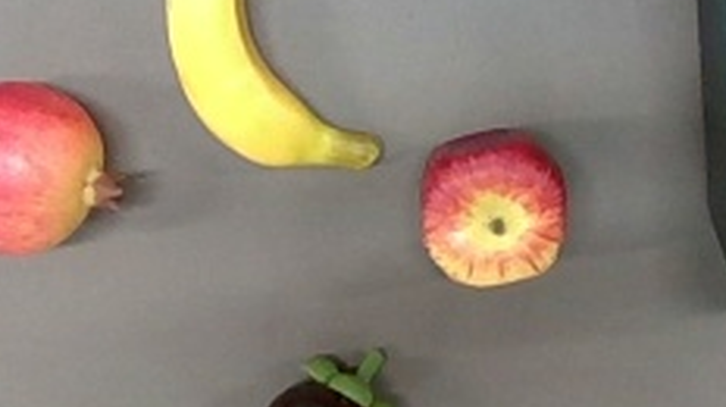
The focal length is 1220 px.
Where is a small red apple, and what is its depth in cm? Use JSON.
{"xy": [492, 189], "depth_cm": 51.5}
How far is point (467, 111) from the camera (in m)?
0.571
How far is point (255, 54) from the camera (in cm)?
55.5
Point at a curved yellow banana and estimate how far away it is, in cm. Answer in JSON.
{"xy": [233, 89], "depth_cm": 53.8}
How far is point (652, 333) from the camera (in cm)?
58.8
